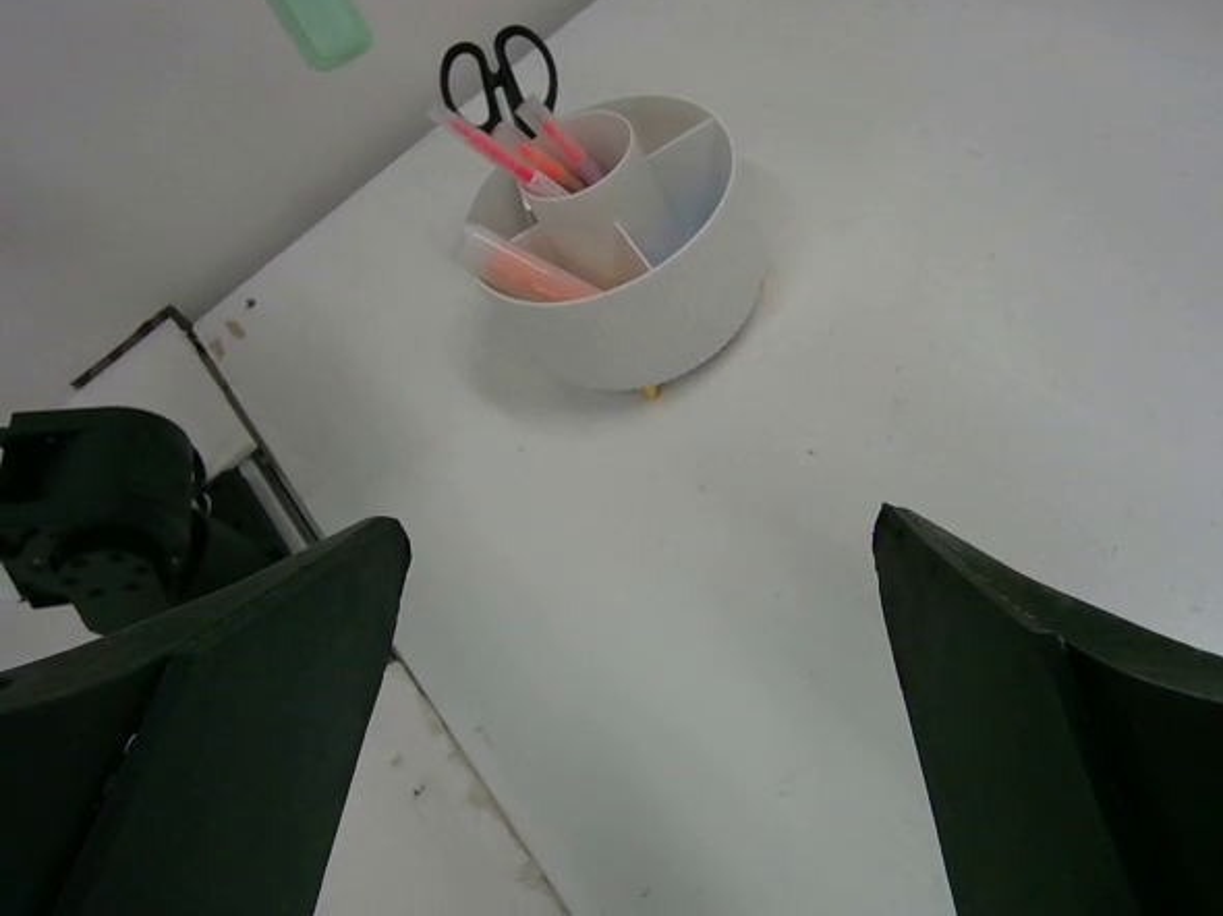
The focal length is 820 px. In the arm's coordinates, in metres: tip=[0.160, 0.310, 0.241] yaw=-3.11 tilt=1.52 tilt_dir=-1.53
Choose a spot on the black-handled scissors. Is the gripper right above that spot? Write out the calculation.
Black-handled scissors: pixel (500, 77)
Where the gripper would land: (832, 798)
Error right in the image ~ -0.113 m
Error up in the image ~ 0.345 m
Image right, in the arm's axes = (cos(yaw), sin(yaw)) = (cos(-3.11), sin(-3.11)) = (-1.000, -0.032)
Image up, in the arm's axes = (-sin(yaw), cos(yaw)) = (0.032, -1.000)
Move = error right * image right + error up * image up = -0.113 * (-1.000, -0.032) + 0.345 * (0.032, -1.000) = (0.124, -0.341) m
Goal = tip + move = (0.160, 0.310) + (0.124, -0.341) = (0.284, -0.031) m
Length of the move = sqrt(0.124**2 + (-0.341)**2) = 0.363 m
Lined up (within 0.02 m)? 0.363 >= 0.02, so no
